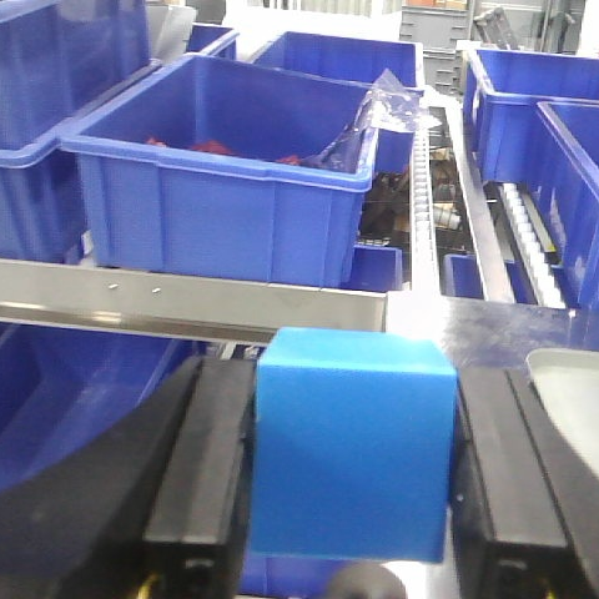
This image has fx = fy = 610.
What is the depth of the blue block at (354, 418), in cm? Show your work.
Actual size ≈ 4.0 cm
Opposite edges: (347, 557), (359, 332)
Apparent size = √((359 − 347)² + (557 − 332)²) = 225 px
Distance = focal length × actual size / apparent size = 610 × 4.0 / 225 = 10.8 cm
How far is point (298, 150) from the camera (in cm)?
109.9
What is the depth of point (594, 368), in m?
0.60
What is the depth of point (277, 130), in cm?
108.0
